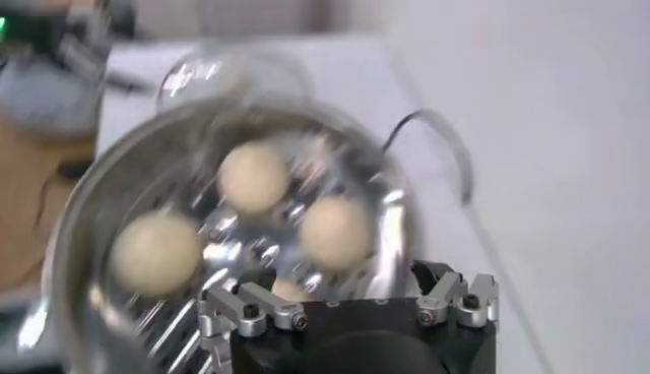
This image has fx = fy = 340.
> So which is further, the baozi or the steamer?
the baozi
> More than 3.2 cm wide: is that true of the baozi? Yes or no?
yes
